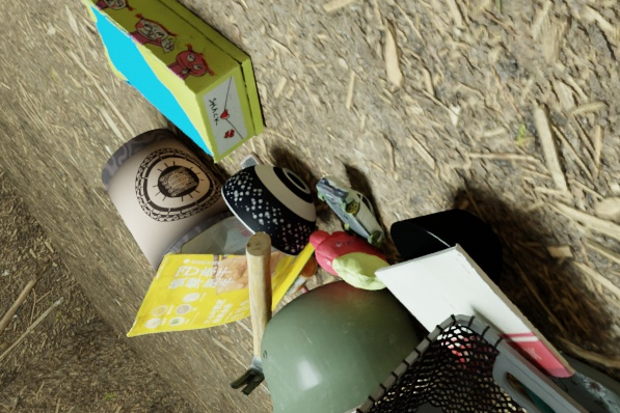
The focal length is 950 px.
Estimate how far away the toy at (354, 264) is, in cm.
108.0
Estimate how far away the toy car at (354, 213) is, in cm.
102.9
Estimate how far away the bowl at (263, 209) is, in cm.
112.2
